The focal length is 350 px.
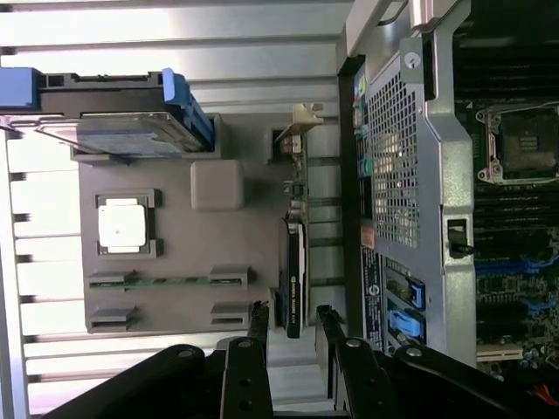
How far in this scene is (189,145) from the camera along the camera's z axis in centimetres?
26.6

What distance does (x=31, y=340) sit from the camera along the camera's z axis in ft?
1.11

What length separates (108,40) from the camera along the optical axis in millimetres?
329

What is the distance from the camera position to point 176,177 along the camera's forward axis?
0.33 meters

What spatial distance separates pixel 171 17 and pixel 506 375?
47.2 cm

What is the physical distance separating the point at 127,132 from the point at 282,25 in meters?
0.20

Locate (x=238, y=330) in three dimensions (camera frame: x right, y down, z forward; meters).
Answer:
(-0.039, 0.114, 0.336)

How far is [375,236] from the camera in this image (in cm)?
28.0

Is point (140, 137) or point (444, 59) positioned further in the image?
point (140, 137)

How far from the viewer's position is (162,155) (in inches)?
12.18

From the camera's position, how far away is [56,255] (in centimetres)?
33.3

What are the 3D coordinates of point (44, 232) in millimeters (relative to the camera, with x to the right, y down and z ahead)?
(-228, 19, 332)

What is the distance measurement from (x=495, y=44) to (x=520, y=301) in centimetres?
24.5

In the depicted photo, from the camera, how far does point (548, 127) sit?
1.058 ft

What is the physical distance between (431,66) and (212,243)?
0.766ft

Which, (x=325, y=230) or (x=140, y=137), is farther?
(x=325, y=230)

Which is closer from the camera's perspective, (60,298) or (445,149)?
(445,149)
